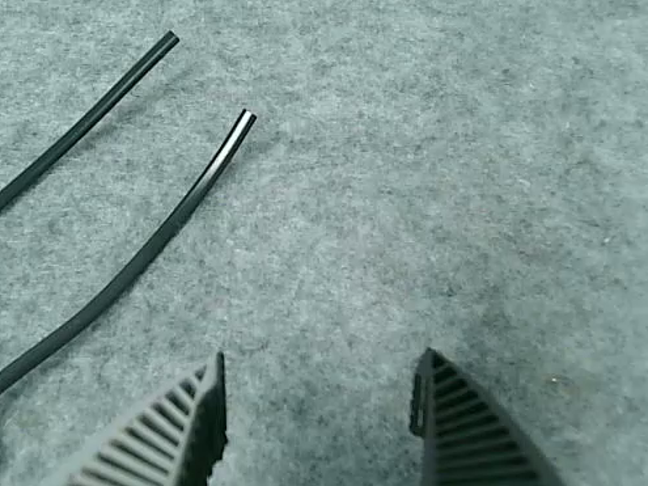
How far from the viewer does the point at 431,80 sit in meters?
0.204

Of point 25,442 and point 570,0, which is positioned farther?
point 570,0

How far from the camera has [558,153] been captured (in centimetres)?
19.7

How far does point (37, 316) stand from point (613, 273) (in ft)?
0.560

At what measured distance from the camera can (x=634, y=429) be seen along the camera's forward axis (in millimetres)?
170

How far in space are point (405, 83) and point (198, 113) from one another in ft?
0.227

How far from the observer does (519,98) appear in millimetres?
203

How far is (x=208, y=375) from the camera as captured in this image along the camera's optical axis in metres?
0.114

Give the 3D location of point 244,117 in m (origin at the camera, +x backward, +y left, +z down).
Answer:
(-0.178, 0.024, -0.038)

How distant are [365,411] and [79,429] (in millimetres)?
80

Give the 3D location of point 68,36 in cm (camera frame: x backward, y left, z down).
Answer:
(-20.2, 8.8, -7.2)

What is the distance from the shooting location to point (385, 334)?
174 mm

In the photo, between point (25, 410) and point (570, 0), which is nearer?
point (25, 410)

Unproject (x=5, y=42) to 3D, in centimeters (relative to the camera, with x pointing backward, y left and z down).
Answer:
(-20.0, 11.0, -6.9)

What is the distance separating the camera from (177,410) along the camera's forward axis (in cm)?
10.3

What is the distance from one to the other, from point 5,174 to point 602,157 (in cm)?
18.8

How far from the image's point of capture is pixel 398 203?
186mm

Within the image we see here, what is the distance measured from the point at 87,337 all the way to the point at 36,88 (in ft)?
0.286

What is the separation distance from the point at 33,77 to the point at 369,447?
0.160 m

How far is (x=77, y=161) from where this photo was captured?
18.3 centimetres
